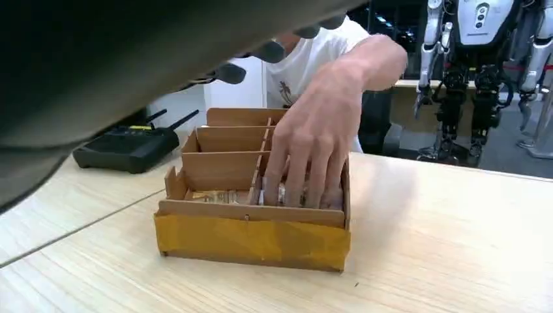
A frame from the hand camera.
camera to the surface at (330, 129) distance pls Close to 28.4cm.
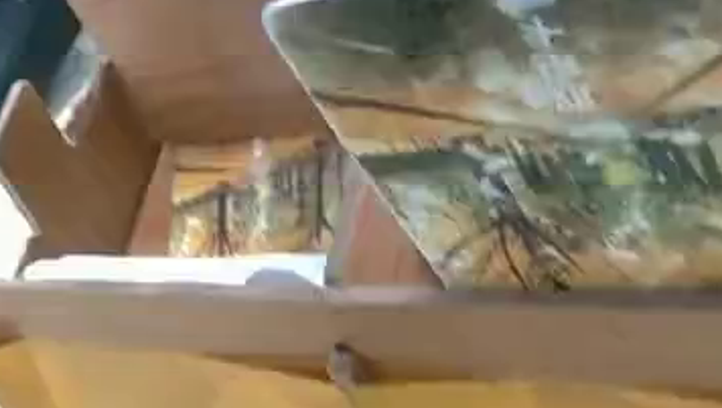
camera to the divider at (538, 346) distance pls Close to 11.7cm.
